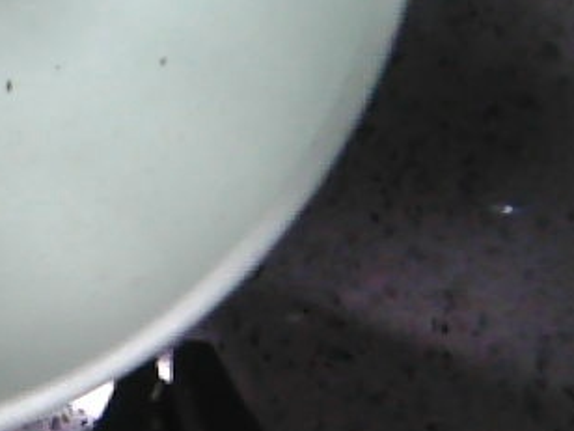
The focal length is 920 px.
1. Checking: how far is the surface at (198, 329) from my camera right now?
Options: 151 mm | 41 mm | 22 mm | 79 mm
151 mm
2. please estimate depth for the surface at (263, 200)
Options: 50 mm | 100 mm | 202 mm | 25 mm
100 mm
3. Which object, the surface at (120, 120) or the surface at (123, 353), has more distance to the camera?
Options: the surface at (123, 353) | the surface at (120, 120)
the surface at (120, 120)
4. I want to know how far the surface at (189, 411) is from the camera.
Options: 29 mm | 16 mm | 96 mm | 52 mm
96 mm
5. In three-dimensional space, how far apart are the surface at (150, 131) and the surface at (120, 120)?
6 mm
